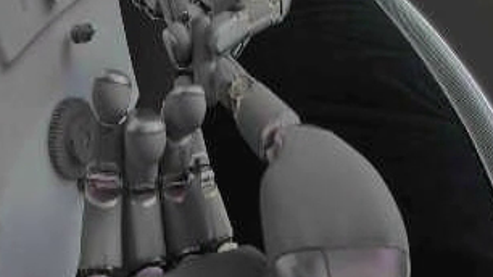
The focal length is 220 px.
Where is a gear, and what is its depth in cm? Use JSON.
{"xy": [73, 136], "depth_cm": 15.7}
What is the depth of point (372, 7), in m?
1.810
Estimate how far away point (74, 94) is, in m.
0.176
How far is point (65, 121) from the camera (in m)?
0.151
